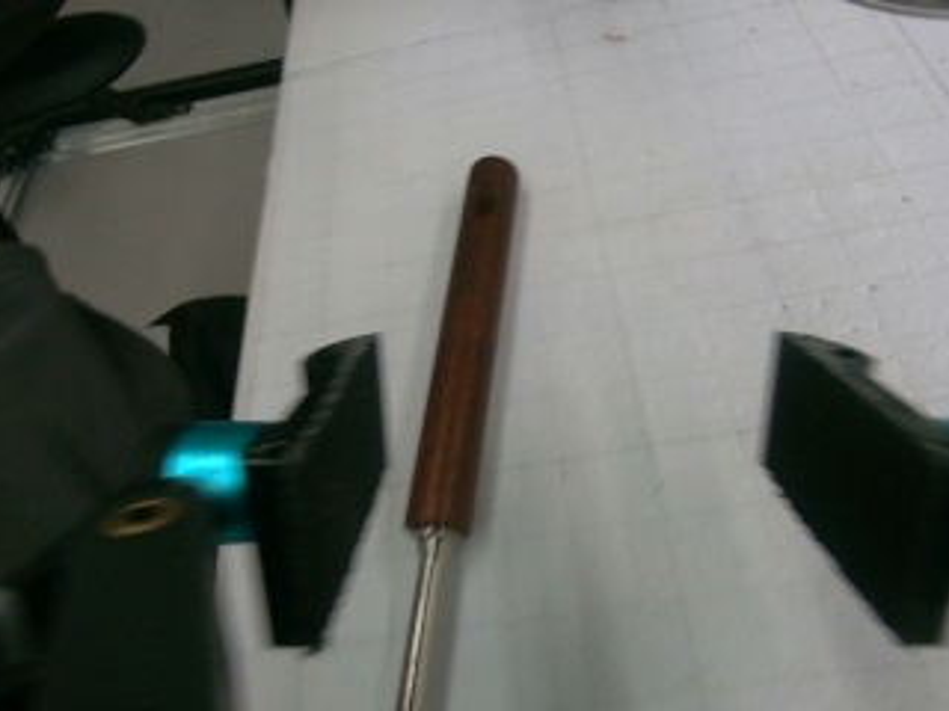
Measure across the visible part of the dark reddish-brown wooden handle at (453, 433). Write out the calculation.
Real span ≈ 1.7 cm
Opposite edges: (421, 429), (483, 438)
Apparent span = sqrt((483 - 421)^2 + (438 - 429)^2) = 63 px
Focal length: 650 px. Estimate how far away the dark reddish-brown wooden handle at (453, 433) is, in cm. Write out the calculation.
Depth = focal length * real span / apparent span = 650 * 1.7 / 63 = 17.5 cm
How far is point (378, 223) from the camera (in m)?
0.230
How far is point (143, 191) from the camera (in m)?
1.241
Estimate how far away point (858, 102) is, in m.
0.223
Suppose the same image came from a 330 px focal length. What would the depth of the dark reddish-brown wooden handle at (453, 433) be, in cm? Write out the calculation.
Depth = focal length * real span / apparent span = 330 * 1.7 / 63 = 8.9 cm
